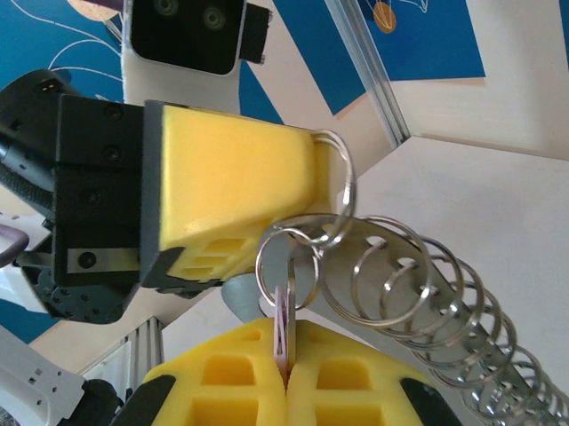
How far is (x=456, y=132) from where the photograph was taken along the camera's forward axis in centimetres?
69.8

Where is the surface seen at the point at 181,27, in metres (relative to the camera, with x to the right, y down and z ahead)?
(-0.038, -0.070, 0.130)

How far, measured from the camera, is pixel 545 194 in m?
0.482

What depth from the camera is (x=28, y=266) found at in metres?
0.227

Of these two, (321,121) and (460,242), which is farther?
(321,121)

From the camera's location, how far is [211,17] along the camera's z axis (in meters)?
0.134

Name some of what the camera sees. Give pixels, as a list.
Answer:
- large silvery wire keyring [348,182]

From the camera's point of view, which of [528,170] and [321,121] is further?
[321,121]

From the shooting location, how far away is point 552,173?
19.85 inches

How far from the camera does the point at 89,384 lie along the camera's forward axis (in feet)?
1.514

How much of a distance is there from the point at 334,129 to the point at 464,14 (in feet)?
1.122

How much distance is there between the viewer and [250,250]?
9.2 centimetres

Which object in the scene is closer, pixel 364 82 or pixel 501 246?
pixel 501 246

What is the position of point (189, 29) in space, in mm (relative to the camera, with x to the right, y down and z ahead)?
(-35, -70, 132)

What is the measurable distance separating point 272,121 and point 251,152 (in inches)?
27.64

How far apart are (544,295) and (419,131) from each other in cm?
51.0

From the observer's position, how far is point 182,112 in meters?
0.078
